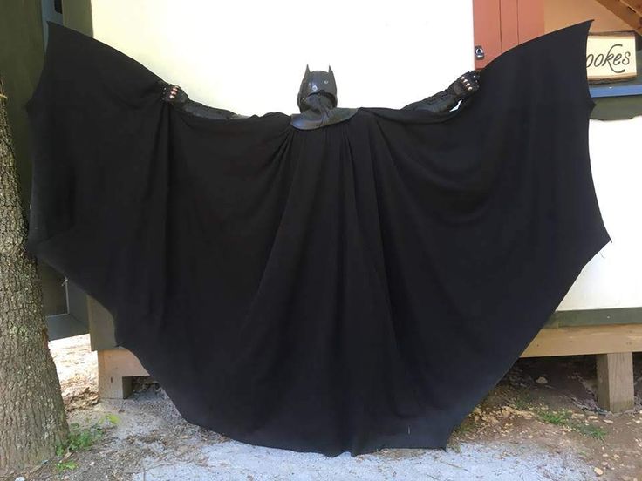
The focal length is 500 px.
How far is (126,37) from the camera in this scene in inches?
118

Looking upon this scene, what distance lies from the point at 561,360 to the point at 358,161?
7.86 feet

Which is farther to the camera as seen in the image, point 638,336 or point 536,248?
point 638,336

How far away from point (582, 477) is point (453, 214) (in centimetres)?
136

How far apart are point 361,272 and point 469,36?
1.61 meters

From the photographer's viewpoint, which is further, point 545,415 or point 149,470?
point 545,415

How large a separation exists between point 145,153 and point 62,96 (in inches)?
19.6

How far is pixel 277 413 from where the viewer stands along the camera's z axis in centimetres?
256

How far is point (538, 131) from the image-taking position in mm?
2539

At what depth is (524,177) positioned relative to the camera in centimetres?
256

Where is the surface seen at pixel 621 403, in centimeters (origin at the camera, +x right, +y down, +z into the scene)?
(180, 98, 301)

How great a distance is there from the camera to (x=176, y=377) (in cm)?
262

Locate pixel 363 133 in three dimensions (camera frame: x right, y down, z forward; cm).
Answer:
(21, -54, 255)

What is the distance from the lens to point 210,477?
235 cm

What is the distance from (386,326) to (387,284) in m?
0.22

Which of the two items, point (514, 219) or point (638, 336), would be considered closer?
point (514, 219)

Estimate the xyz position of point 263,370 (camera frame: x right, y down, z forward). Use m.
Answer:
(-0.28, 0.65, 2.51)

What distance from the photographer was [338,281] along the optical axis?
2488 millimetres

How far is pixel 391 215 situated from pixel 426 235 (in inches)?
8.3

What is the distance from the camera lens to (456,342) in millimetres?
2574

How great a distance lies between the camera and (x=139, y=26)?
9.85 feet
